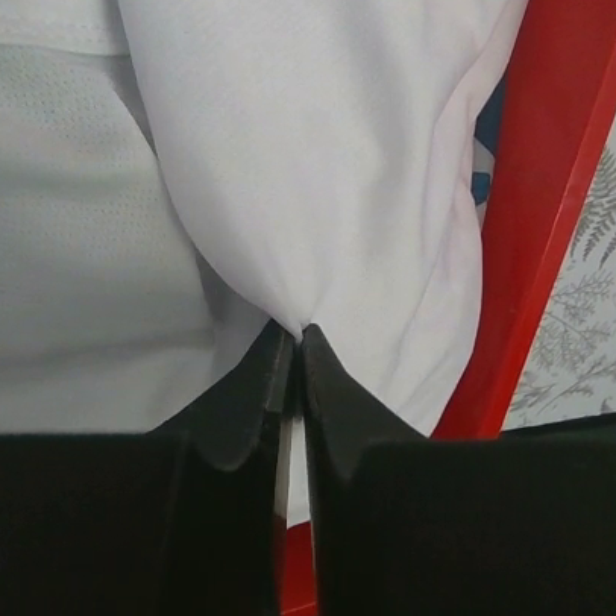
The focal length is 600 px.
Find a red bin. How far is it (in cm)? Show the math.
Pixel: (577, 150)
Endpoints: (500, 142), (592, 174)
Apparent size = √((592 − 500)² + (174 − 142)²) = 97 px
True size ≈ 3.5 cm
Depth = focal length × true size / apparent size = 600 × 3.5 / 97 = 21.6 cm
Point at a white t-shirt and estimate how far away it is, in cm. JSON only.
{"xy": [326, 106], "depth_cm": 14.7}
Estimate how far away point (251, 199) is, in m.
0.14
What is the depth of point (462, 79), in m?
0.18
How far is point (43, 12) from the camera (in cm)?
11.5
